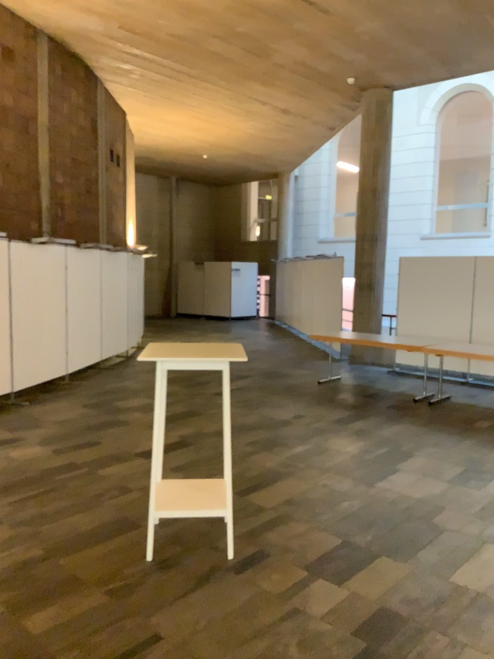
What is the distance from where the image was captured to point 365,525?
3594 millimetres

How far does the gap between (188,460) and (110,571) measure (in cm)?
157

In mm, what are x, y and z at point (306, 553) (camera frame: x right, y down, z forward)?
(351, 1349, 3221)

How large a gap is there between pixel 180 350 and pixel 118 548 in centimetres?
122

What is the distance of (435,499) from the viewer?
401cm

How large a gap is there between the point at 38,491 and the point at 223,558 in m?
1.63

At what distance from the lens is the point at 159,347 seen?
3.17 meters

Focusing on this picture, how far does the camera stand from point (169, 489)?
338 centimetres

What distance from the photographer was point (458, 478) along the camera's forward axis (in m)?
4.39

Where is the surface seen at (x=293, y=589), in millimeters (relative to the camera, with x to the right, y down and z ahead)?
(246, 1386, 2863)

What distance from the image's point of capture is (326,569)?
3062 millimetres

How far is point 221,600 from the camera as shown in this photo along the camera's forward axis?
2.76m

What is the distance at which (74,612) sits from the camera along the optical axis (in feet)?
8.66

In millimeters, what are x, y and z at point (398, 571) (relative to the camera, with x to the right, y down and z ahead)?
(846, 1379, 3055)

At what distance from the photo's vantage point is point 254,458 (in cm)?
477
